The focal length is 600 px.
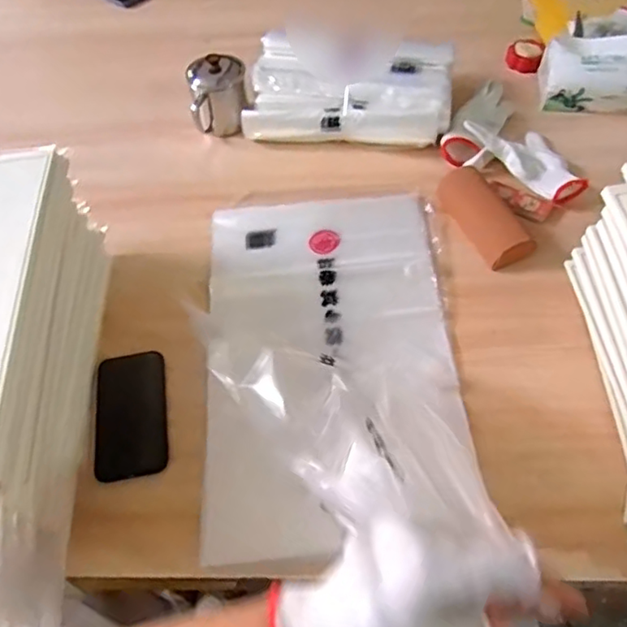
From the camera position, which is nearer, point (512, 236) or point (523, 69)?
point (512, 236)

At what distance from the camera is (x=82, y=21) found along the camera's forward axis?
44.17 inches

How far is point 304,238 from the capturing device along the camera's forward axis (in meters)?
0.82

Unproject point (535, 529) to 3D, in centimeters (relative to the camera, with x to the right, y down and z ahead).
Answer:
(22.1, 21.4, 59.3)

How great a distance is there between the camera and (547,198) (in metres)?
0.81

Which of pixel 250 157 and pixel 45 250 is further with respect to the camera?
pixel 250 157

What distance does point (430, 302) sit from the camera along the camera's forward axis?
0.73 meters

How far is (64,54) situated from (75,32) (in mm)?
85

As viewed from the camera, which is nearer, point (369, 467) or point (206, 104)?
point (369, 467)

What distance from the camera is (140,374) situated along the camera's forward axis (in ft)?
2.30

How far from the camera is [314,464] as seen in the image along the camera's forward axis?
1.686 ft

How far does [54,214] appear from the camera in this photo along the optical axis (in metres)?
0.64

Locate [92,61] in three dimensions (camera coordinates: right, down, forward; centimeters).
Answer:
(-38.1, -43.4, 102.7)

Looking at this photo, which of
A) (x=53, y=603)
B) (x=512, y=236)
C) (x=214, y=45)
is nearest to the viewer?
(x=53, y=603)

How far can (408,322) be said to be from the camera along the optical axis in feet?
2.35

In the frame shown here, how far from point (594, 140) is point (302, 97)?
44.6 cm

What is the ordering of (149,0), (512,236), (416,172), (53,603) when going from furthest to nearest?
(149,0)
(416,172)
(512,236)
(53,603)

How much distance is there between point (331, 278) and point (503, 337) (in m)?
0.22

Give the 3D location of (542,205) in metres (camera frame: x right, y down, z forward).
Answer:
(0.308, -0.145, 0.804)

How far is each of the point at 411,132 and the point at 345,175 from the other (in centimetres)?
12.4

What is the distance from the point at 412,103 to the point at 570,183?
0.805ft

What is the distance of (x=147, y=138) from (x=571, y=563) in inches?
32.23

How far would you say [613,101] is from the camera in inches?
35.12
